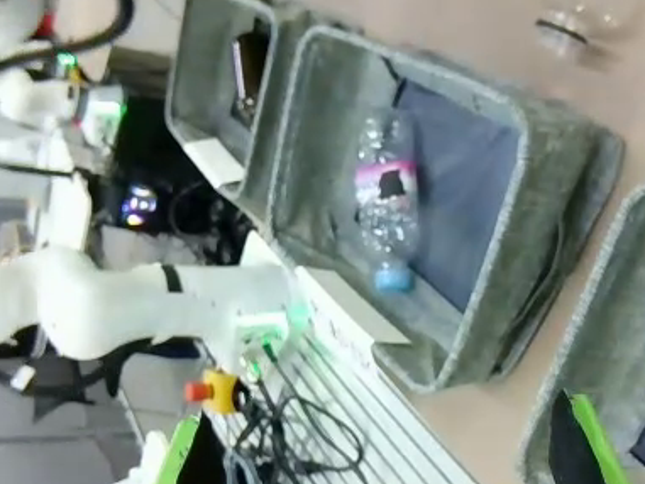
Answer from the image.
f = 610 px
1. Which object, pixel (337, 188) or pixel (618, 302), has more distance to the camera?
pixel (337, 188)
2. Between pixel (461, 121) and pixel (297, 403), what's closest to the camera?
pixel (461, 121)
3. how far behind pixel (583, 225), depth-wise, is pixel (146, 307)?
453 mm
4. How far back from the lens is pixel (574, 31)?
427 mm
